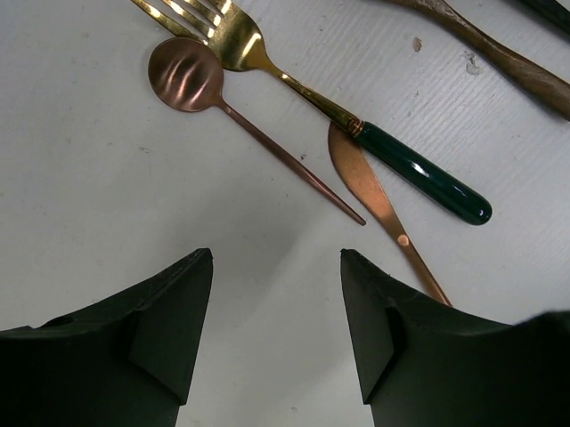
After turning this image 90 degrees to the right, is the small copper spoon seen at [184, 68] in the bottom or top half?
Top

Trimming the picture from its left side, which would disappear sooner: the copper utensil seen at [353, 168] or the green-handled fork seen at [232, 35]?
The green-handled fork

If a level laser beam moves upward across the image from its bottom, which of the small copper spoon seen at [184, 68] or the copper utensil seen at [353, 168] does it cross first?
The copper utensil

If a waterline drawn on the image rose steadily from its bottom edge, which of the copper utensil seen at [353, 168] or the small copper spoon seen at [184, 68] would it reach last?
The small copper spoon

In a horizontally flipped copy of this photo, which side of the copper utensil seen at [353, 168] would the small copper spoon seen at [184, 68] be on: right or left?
Right

